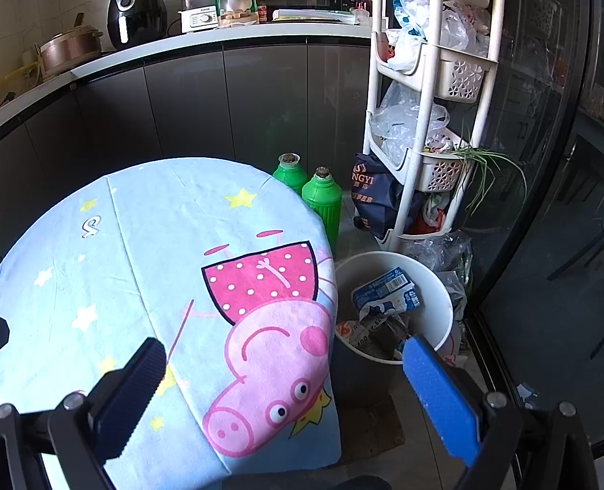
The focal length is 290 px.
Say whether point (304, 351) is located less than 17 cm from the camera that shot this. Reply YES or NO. NO.
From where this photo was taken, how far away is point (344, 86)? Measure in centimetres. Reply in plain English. The distance from the camera to point (344, 86) is 103.3 cm.
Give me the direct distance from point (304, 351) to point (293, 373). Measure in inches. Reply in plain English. The Euclidean distance from point (304, 351) to point (293, 373) measures 1.0 in.
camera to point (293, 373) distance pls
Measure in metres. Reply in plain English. From the lens, point (293, 373) is about 0.232 m away.
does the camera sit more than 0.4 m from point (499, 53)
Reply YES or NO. YES.
